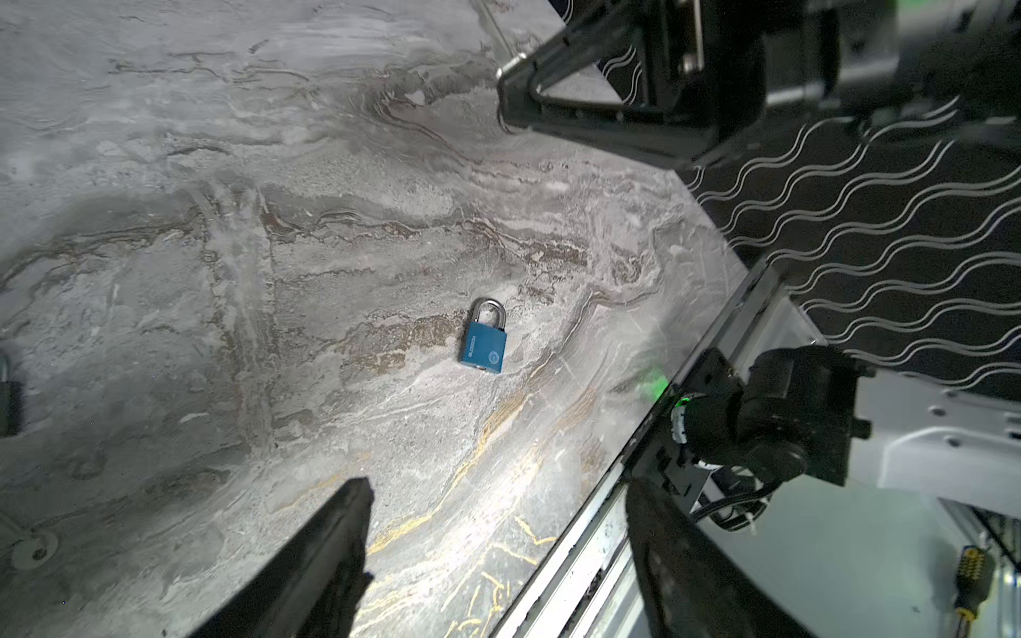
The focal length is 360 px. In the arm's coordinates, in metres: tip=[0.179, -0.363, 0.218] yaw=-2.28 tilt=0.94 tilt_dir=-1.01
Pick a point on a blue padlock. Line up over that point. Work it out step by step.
Blue padlock: pixel (485, 344)
Where the gripper would land: (394, 481)
Gap right in the picture: about 0.063 m
Gap up in the picture: about 0.100 m
Picture right, in the arm's axes = (cos(yaw), sin(yaw)) = (cos(-2.28), sin(-2.28)) = (-0.651, -0.759)
Picture up, in the arm's axes = (-sin(yaw), cos(yaw)) = (0.759, -0.651)
Move = gap right * picture right + gap up * picture up = 0.063 * (-0.651, -0.759) + 0.100 * (0.759, -0.651) = (0.035, -0.113) m
Target = tip + move = (0.179, -0.363) + (0.035, -0.113) = (0.214, -0.476) m
Distance to move = sqrt(0.035^2 + (-0.113)^2) = 0.118 m
Lined up before moving (within 0.02 m)? 0.118 >= 0.02, so no
